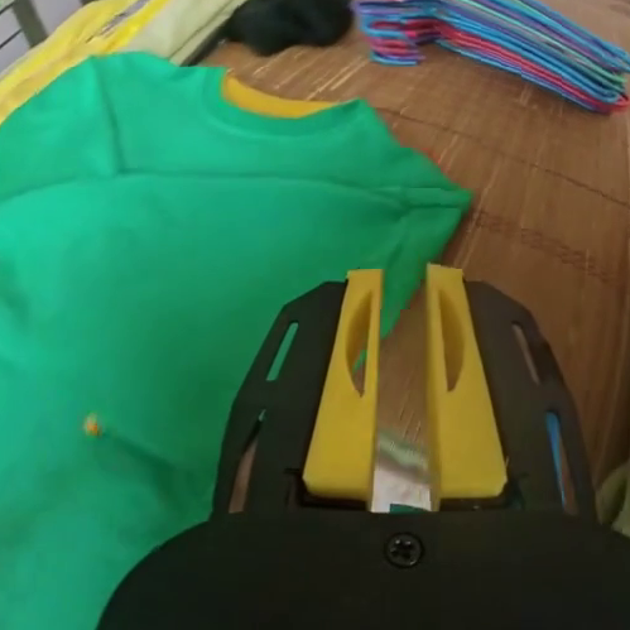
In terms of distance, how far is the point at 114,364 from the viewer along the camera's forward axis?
24.3 centimetres

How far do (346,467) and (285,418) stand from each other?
0.057 ft

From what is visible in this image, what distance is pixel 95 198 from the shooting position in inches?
12.17

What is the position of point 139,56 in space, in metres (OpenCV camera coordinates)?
(-0.278, -0.352, 0.408)

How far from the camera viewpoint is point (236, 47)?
0.482 m

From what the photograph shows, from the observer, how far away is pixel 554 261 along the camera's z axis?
0.242 m

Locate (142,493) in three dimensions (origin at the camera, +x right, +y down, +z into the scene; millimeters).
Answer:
(-118, 115, 211)

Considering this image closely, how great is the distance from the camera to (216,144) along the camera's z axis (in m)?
0.335

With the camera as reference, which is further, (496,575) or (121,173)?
(121,173)

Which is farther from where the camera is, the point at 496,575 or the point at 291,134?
the point at 291,134

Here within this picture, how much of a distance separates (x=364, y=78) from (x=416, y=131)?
0.425 feet

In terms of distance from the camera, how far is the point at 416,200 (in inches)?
10.25

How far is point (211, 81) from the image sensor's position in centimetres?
40.0

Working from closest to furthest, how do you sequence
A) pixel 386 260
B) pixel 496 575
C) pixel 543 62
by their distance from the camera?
pixel 496 575
pixel 386 260
pixel 543 62

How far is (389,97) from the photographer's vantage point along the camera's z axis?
359 mm

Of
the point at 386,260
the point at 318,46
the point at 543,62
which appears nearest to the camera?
the point at 386,260

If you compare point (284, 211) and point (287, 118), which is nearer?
point (284, 211)

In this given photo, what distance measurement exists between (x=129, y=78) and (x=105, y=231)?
0.276m

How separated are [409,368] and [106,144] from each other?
38.8 cm

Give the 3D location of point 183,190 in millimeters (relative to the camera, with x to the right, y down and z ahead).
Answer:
(-122, -107, 304)

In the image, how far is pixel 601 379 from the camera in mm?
199

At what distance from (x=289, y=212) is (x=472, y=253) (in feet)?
0.490

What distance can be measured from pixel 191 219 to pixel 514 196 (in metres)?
0.287
